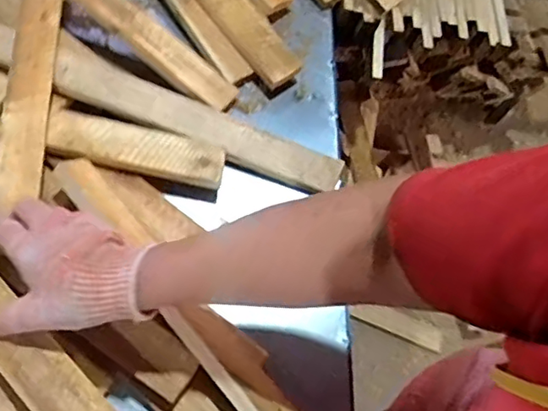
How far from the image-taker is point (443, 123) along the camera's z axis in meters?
1.681

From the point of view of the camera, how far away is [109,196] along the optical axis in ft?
1.989

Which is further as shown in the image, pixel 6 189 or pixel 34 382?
pixel 6 189

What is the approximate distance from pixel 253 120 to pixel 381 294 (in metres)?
0.359

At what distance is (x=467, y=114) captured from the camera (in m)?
1.776

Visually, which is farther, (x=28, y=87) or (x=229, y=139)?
(x=229, y=139)

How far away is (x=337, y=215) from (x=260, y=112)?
0.361m

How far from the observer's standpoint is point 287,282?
1.385 feet

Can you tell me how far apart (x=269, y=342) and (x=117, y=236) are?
8.10 inches

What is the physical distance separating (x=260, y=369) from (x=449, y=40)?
886mm

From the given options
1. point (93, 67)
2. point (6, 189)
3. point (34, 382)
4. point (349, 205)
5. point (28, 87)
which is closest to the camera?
point (349, 205)

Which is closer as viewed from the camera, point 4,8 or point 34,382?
point 34,382

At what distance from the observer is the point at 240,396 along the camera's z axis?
540mm

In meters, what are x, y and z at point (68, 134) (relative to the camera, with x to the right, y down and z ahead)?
(-0.237, -0.081, 0.620)

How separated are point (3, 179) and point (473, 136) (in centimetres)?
140.4

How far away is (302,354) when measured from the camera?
0.625 meters

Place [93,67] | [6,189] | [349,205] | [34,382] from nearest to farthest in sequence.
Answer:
[349,205], [34,382], [6,189], [93,67]

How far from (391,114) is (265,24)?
36.87 inches

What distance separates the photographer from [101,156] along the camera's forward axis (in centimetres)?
61.9

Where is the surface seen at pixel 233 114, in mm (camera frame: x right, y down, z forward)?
(-52, -116, 709)

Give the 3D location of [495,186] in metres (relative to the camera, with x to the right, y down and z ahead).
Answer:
(0.112, -0.011, 0.310)

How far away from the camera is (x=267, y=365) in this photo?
0.611 metres

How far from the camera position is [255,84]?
0.741 meters
